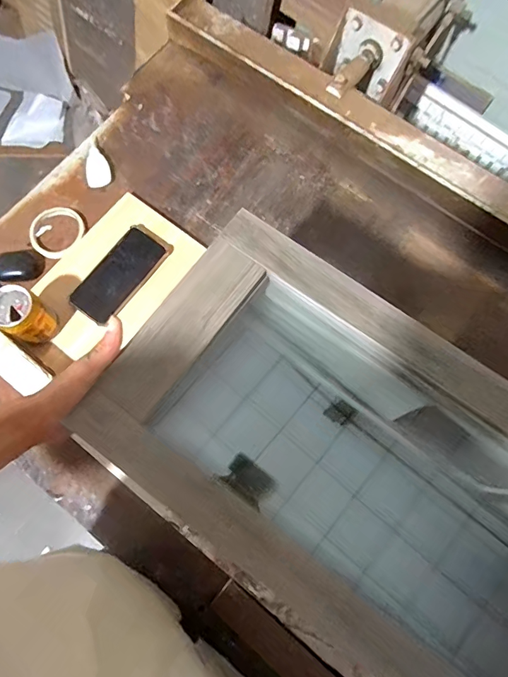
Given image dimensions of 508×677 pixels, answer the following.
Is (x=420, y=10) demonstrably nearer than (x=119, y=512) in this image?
No

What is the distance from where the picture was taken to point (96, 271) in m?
0.684

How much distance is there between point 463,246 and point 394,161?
18.6cm

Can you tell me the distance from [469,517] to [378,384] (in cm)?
16.8

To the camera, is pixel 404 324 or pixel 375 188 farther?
pixel 375 188

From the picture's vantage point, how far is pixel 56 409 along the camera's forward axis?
15.67 inches

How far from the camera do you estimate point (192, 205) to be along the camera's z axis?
743mm

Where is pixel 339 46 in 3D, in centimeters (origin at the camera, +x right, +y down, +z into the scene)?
(16.6, -56.9, 85.1)

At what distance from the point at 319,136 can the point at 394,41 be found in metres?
0.214

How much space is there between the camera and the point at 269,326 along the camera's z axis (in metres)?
0.541

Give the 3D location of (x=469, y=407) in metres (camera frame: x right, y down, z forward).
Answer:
(0.217, 0.070, 0.436)

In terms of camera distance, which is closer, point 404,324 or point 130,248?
point 404,324

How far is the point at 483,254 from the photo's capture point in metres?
0.706

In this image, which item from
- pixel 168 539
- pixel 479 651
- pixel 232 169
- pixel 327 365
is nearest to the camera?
pixel 479 651

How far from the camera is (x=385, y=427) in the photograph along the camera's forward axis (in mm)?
496

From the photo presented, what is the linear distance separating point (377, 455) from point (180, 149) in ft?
2.043

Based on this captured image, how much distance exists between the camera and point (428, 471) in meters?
0.480

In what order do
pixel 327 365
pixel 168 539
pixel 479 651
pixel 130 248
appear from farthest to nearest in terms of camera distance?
1. pixel 130 248
2. pixel 168 539
3. pixel 327 365
4. pixel 479 651

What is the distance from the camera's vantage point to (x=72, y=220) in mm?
722

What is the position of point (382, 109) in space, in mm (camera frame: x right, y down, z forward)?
(228, -408, 779)

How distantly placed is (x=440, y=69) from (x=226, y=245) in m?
0.934

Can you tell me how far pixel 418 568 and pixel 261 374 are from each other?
0.880 feet

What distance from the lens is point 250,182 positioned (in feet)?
2.492
